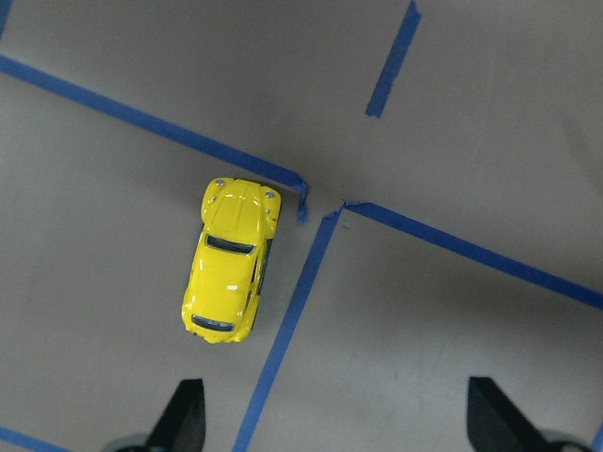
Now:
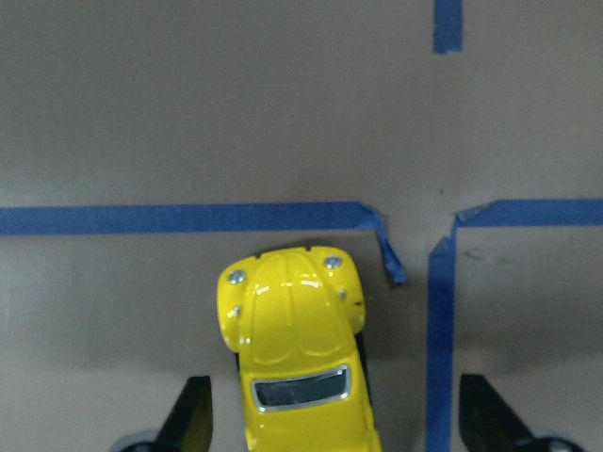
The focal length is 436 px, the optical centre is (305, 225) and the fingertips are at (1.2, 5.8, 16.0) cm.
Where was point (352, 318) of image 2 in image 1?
[269, 227]
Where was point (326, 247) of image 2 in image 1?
[271, 188]
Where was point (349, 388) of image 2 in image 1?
[252, 253]
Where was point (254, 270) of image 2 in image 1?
[230, 184]
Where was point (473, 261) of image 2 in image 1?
[345, 228]
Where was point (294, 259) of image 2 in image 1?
[252, 187]
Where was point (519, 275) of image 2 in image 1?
[366, 246]
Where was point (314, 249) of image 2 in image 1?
[264, 186]
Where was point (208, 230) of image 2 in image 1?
[215, 156]
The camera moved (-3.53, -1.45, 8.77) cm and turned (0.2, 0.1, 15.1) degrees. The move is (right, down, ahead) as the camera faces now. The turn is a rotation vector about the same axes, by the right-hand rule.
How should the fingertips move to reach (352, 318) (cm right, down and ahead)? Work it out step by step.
Same point in image 1: (269, 227)
Lens distortion: small
With the camera's turn undone = (269, 227) rotated by (-0.2, -0.1, -15.1) degrees = (270, 238)
Parallax in x = 270 - 352 = -82 px
Pixels from centre = 270 - 305 = -35 px
Depth = (focal length × move right - pixels from centre × move ahead) / parallax = (436 × (-3.53) - (-35) × 8.77) / (-82) = (-1539.08 - (-306.95)) / (-82) = -1232.13 / (-82) = 15.0 cm
Right of the camera = (x - centre x) × depth / focal length = (352 - 305) × 15.0 / 436 = 1.6 cm
Down from the camera = (y - centre y) × depth / focal length = (318 - 225) × 15.0 / 436 = 3.2 cm
From the fingertips = (right, down, depth) - fingertips = (1.6, 3.2, 15.0) - (1.2, 5.8, 16.0) = (0.4, -2.6, -1.0) cm
Between the fingers? no
